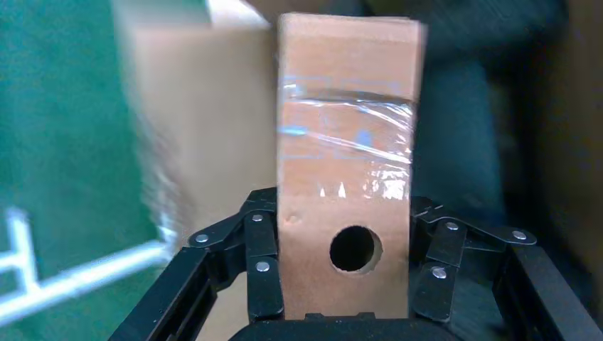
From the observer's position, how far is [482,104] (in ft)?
1.096

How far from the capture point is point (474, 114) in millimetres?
335

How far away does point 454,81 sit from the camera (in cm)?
33.4

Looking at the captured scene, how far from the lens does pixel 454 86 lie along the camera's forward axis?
33.5 cm

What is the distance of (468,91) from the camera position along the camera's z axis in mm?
333

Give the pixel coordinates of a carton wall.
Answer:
[205,121]

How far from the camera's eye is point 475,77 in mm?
331

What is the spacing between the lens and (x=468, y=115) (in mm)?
335

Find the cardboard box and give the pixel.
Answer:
(346,178)
